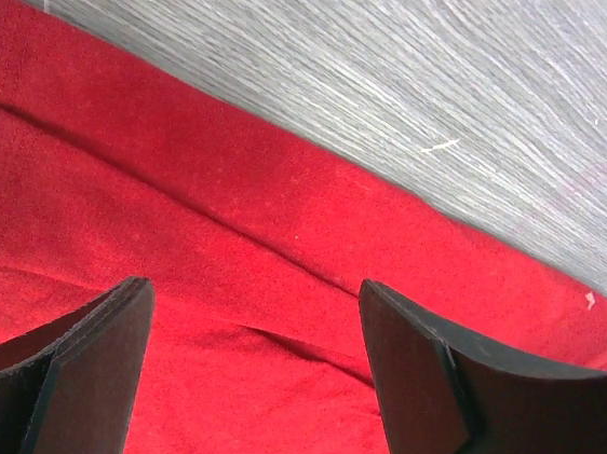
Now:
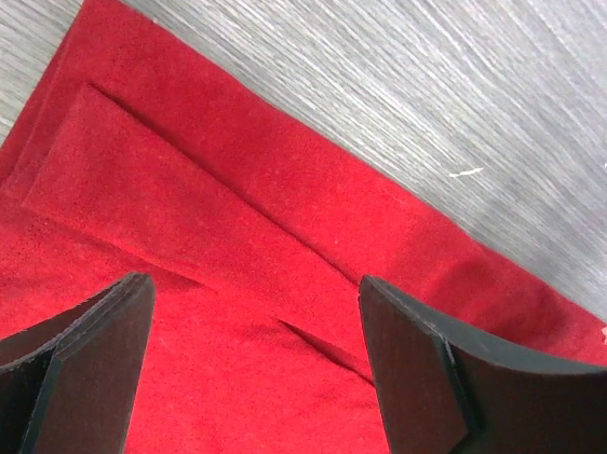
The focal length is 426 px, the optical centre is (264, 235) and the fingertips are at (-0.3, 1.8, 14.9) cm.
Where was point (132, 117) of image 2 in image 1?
[33, 127]
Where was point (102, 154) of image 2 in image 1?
[1, 177]
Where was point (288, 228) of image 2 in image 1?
[240, 228]
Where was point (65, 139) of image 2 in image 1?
out of view
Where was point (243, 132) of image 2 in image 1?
[174, 129]
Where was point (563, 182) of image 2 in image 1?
[548, 146]
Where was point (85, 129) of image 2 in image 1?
out of view
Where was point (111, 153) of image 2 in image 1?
[14, 174]
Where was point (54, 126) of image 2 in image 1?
out of view
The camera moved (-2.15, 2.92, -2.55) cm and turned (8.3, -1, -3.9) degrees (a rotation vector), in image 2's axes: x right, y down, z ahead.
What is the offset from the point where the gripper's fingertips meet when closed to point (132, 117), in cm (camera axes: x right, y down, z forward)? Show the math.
Same point in image 1: (33, 127)
Lens distortion: small
With the camera's turn undone = (33, 127) rotated by (-8.3, 1, 3.9) degrees = (54, 177)
Parallax in x = 54 - 132 = -78 px
Pixels from centre = 54 - 264 = -210 px
Depth = (focal length * move right - pixels from centre * move ahead) / parallax = (426 * (-2.15) - (-210) * (-2.55)) / (-78) = (-915.9 - 535.5) / (-78) = -1451.4 / (-78) = 18.6 cm
Right of the camera = (x - centre x) * depth / focal length = (132 - 264) * 18.6 / 426 = -5.8 cm
Down from the camera = (y - centre y) * depth / focal length = (117 - 235) * 18.6 / 426 = -5.2 cm
Offset = (right, down, depth) - fingertips = (-5.8, -5.2, 18.6) - (-0.3, 1.8, 14.9) = (-5.5, -7.0, 3.7) cm
Is that point where the fingertips would close? no
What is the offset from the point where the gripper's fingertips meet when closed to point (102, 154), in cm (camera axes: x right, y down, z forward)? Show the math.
Same point in image 1: (1, 177)
Lens distortion: small
With the camera's turn undone = (1, 177) rotated by (-8.3, 1, 3.9) degrees = (17, 222)
Parallax in x = 17 - 102 = -85 px
Pixels from centre = 17 - 264 = -247 px
Depth = (focal length * move right - pixels from centre * move ahead) / parallax = (426 * (-2.15) - (-247) * (-2.55)) / (-85) = (-915.9 - 629.85) / (-85) = -1545.75 / (-85) = 18.2 cm
Right of the camera = (x - centre x) * depth / focal length = (102 - 264) * 18.2 / 426 = -6.9 cm
Down from the camera = (y - centre y) * depth / focal length = (154 - 235) * 18.2 / 426 = -3.5 cm
Offset = (right, down, depth) - fingertips = (-6.9, -3.5, 18.2) - (-0.3, 1.8, 14.9) = (-6.6, -5.3, 3.3) cm
Is that point where the fingertips would close? no
